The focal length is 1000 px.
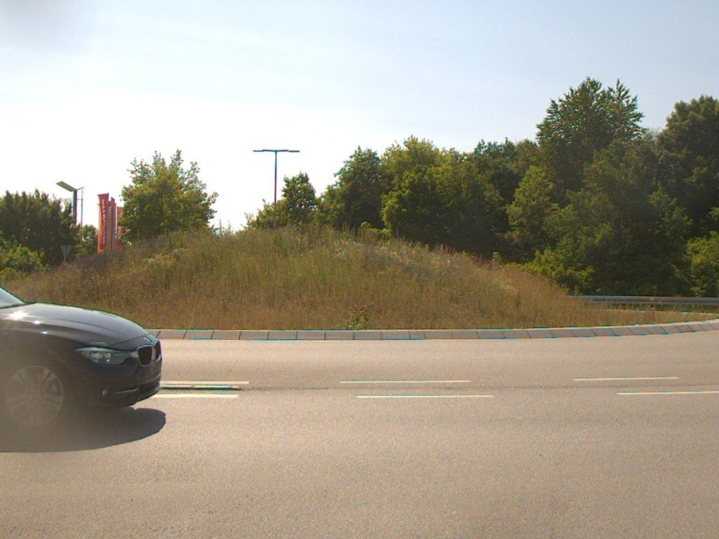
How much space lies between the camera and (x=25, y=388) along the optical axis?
8283mm

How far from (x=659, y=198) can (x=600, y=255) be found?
6.11 m

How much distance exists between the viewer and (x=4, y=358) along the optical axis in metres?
8.37

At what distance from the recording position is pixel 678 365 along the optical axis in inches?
557

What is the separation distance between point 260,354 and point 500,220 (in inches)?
2234

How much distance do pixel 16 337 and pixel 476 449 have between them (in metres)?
3.88

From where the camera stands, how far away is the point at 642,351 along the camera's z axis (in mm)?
16065

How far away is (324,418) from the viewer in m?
9.06

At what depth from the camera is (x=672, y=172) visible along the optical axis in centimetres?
6853

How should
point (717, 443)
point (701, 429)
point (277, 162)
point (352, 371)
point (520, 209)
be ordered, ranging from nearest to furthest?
point (717, 443) → point (701, 429) → point (352, 371) → point (277, 162) → point (520, 209)

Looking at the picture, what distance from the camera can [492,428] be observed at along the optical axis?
28.6 feet

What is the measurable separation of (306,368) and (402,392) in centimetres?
278

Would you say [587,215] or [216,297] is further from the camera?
[587,215]

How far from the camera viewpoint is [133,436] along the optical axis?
8.32 m

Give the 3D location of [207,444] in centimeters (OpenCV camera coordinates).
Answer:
(-120, 132, 800)

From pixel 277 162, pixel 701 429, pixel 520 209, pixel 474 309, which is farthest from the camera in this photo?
pixel 520 209

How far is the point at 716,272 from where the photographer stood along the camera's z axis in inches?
1877

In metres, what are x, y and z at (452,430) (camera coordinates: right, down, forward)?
(0.79, 1.31, 8.55)

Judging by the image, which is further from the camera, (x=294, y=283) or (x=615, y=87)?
(x=615, y=87)

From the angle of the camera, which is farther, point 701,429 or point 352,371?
point 352,371

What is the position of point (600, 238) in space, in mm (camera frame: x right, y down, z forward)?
(12884, -1571, 53047)

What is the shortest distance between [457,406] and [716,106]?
6331cm

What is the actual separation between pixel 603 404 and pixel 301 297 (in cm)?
1526
